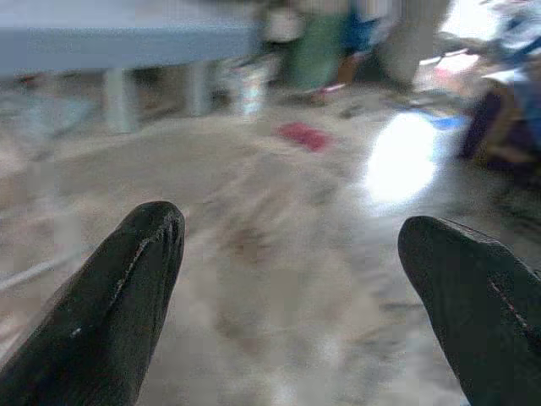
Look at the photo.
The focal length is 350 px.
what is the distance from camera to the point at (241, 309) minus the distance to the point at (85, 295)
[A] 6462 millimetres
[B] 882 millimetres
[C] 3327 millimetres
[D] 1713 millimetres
B
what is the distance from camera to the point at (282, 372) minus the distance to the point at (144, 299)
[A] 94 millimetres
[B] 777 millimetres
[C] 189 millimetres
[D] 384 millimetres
B
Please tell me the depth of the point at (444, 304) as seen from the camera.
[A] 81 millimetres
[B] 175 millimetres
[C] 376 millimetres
A
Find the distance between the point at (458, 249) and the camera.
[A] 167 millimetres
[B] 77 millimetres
B
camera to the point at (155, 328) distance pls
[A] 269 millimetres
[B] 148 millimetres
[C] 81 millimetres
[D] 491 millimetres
C
